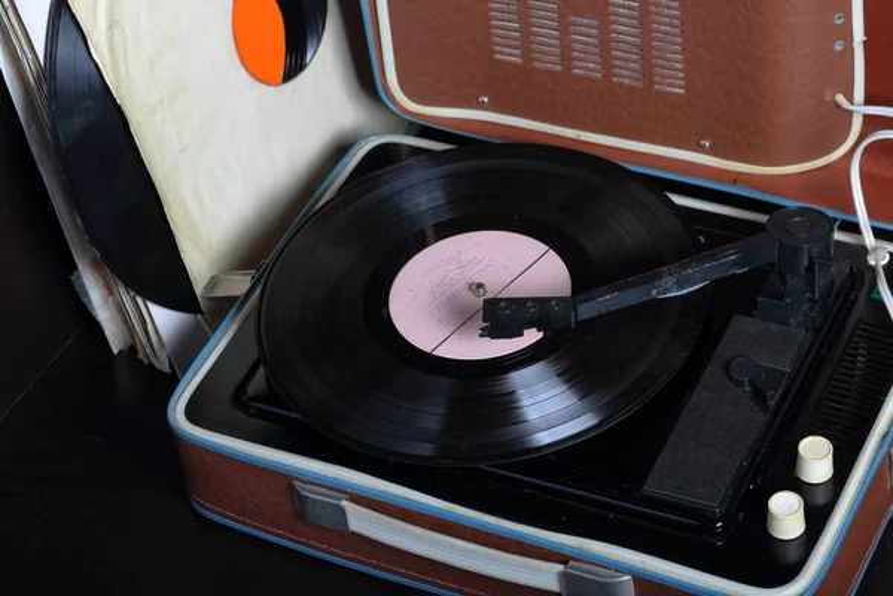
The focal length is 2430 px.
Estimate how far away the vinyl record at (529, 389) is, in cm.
129.5
